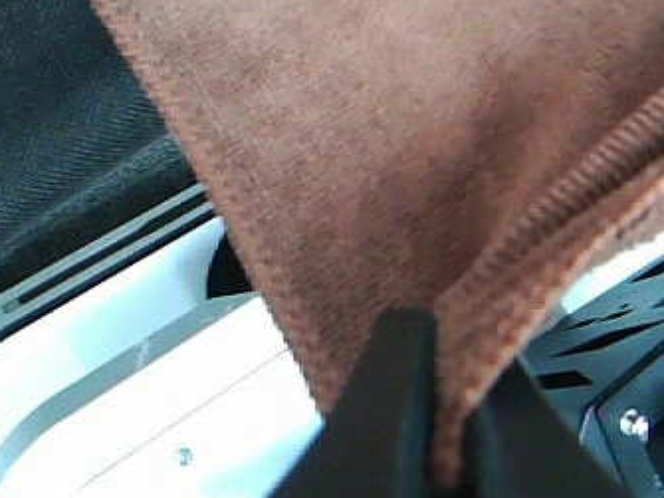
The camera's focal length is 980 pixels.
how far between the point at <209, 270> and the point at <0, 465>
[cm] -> Somewhere around 19.8 centimeters.
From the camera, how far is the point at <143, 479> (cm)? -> About 51.0 centimeters from the camera.
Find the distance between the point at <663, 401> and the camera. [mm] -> Looks like 351 millimeters.
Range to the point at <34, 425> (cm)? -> Approximately 50.8 centimeters.
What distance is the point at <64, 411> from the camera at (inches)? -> About 20.0 inches.
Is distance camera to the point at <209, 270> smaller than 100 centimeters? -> yes
